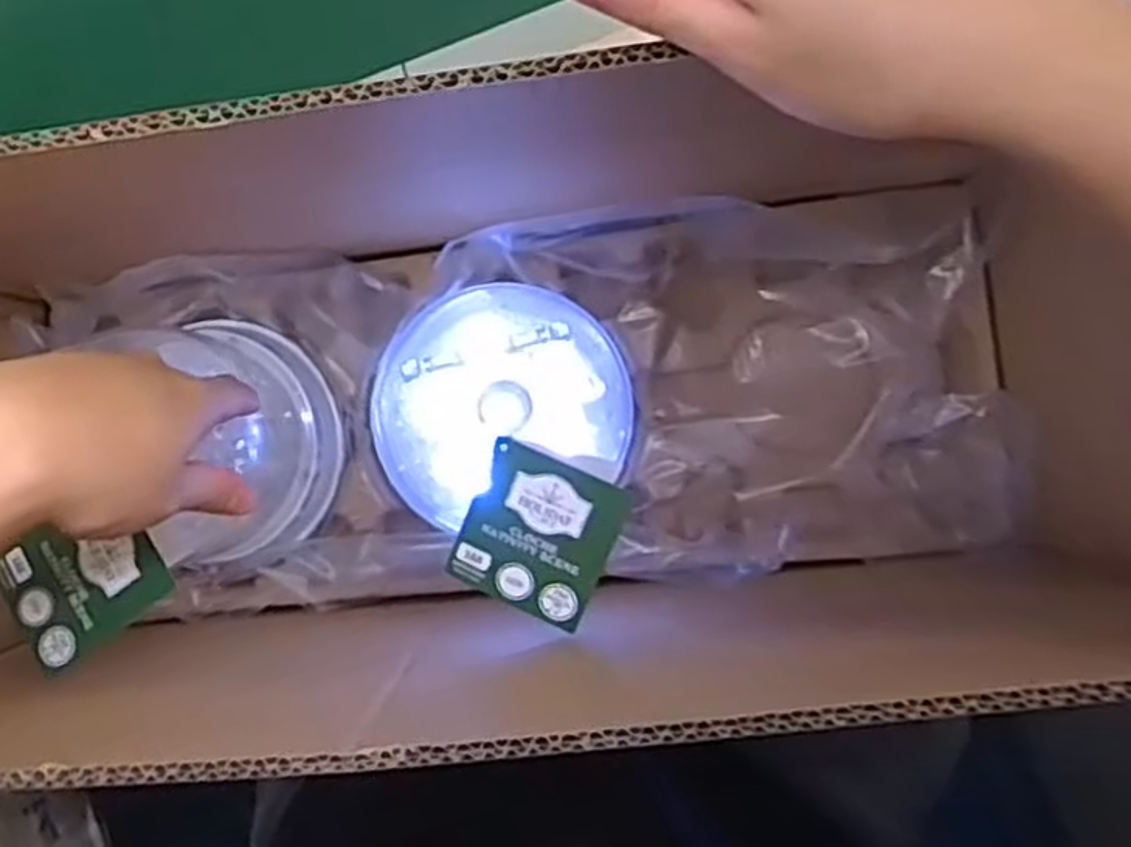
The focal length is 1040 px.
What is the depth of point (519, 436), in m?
0.46
